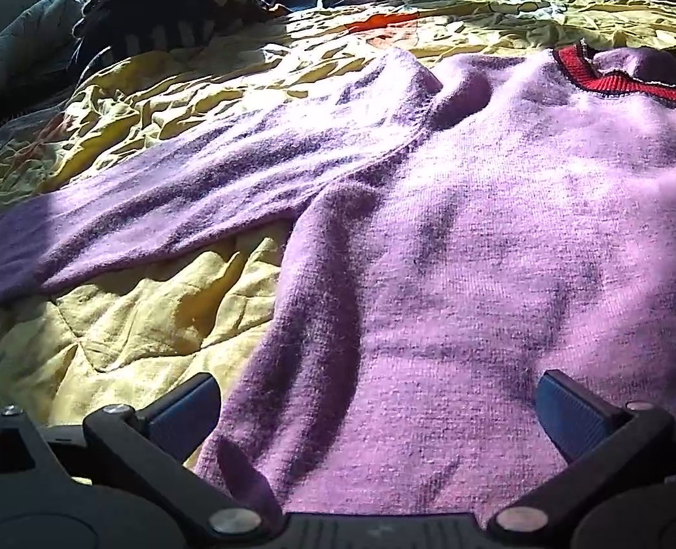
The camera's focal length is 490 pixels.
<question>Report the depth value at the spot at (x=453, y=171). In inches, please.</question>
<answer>9.3 in</answer>
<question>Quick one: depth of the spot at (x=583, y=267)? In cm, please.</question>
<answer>17.8 cm</answer>
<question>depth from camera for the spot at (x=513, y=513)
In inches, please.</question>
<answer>2.4 in</answer>
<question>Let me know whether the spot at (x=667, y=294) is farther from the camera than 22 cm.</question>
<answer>no</answer>
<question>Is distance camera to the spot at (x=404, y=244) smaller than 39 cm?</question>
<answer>yes</answer>
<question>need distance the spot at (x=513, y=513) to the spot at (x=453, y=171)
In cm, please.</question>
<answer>19.9 cm</answer>
